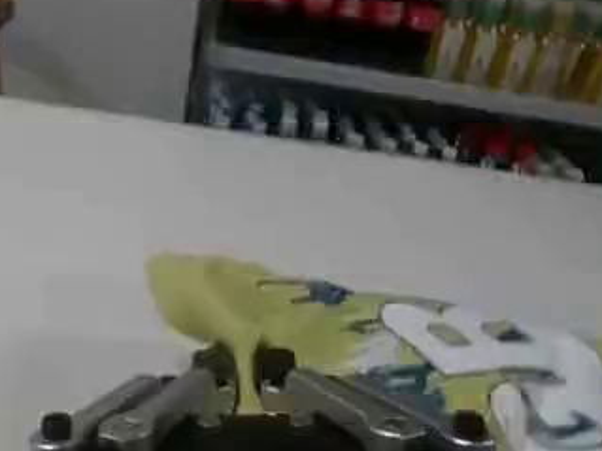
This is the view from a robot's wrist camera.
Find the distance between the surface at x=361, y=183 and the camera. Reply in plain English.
I'd say 0.538 m.
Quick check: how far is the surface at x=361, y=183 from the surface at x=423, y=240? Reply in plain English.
It's about 0.098 m.
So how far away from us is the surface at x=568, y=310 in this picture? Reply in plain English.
I'd say 0.414 m.
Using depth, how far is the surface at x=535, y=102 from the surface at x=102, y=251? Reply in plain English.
About 1.205 m, straight-line.
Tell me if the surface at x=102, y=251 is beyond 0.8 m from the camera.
No.
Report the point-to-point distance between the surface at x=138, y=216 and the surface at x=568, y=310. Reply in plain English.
approx 0.277 m
